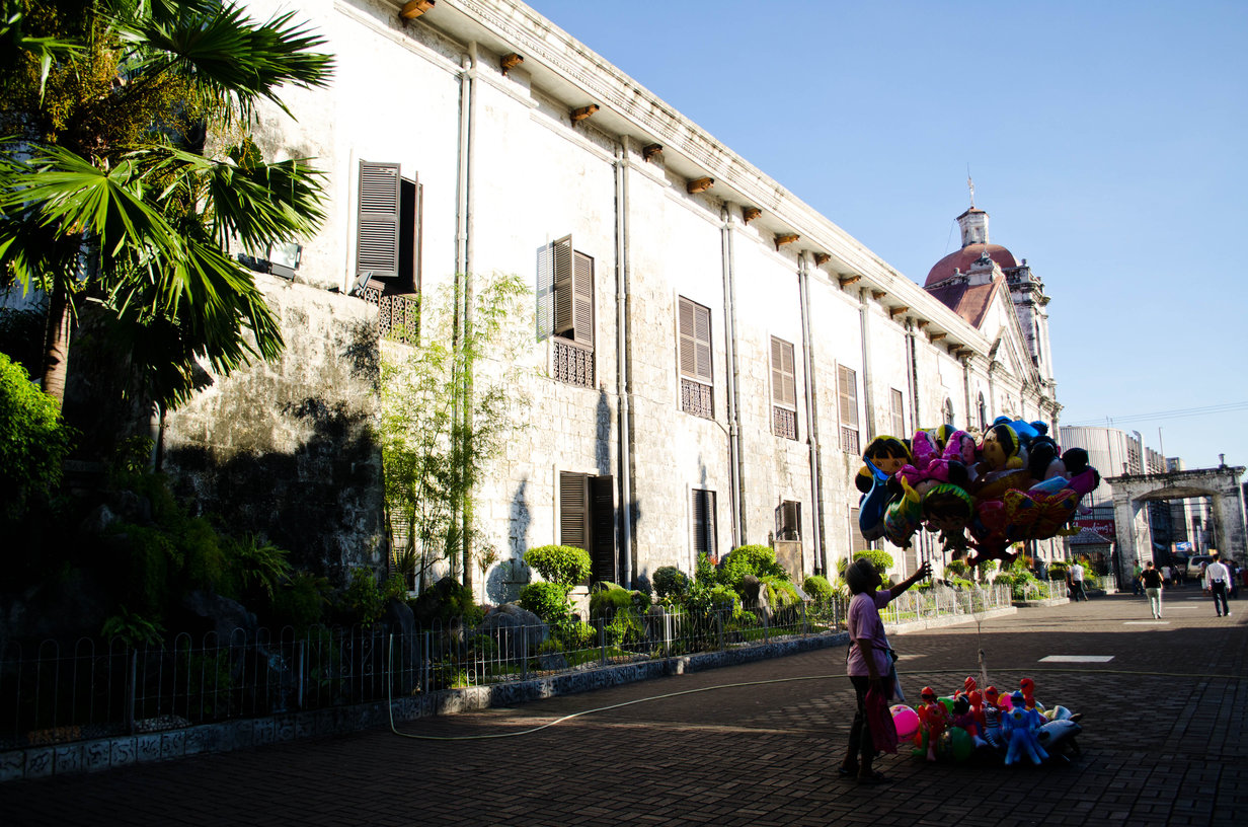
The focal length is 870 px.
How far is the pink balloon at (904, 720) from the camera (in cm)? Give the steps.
Opposite edges: (899, 704), (909, 741)
Real span ≈ 27.8 cm
Span in the image = sqrt((909 - 899)^2 + (741 - 704)^2) = 38 px
Depth = focal length * real span / span in the image = 870 * 27.8 / 38 = 636.5 cm
